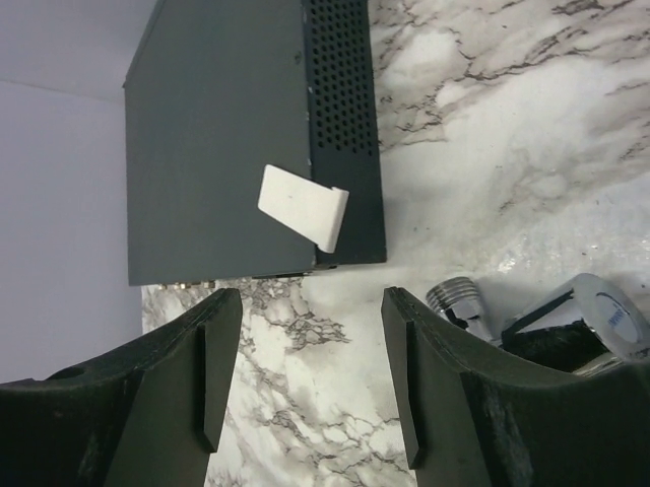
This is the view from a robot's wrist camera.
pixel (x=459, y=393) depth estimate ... 6.6 cm
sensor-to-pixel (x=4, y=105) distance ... 61.2 cm
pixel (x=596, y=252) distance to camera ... 12.6 cm
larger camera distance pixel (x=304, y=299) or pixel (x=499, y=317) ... Pixel (x=304, y=299)
